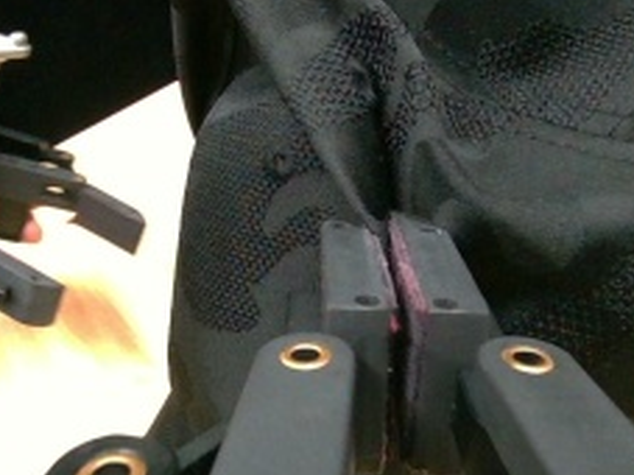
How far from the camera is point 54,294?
256 mm

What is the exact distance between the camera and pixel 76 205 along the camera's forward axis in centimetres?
32.1

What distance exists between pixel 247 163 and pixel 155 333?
0.252m

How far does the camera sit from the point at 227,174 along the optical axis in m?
0.122

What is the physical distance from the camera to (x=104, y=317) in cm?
37.2

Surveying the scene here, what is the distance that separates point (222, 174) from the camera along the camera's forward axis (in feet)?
0.401

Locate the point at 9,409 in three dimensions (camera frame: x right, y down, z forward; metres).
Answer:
(-0.168, 0.094, 0.333)

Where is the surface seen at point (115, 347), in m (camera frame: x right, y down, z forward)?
(-0.115, 0.063, 0.350)

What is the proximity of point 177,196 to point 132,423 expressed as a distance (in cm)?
19.5

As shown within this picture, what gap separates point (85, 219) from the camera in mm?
324

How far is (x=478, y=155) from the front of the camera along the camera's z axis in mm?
113

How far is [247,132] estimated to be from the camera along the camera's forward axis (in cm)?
12.4

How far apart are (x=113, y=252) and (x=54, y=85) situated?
23.29 inches

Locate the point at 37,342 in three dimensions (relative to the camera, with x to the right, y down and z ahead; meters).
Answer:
(-0.169, 0.063, 0.369)

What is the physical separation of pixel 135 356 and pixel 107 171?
218mm

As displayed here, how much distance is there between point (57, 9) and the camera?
86.7cm
